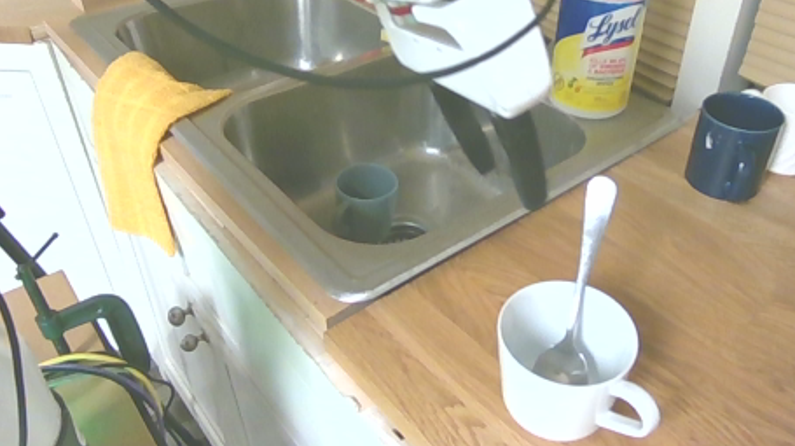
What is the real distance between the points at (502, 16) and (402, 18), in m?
0.136
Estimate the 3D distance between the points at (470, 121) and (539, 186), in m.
0.094
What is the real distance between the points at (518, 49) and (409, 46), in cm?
14.3
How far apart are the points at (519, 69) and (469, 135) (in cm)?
16.3
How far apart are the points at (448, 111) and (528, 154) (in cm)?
9.7
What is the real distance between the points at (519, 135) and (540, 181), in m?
0.044
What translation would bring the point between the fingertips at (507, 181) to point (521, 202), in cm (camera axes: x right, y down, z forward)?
0.4, 1.5, -4.5
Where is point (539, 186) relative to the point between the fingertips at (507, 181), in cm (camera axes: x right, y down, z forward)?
1.6, 0.4, -4.7
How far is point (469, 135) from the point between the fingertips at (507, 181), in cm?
5.1
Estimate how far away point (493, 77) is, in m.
0.391
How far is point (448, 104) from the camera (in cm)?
53.9
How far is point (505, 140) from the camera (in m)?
0.454
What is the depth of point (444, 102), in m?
0.538
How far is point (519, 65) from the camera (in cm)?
39.3
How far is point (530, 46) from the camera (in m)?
0.393
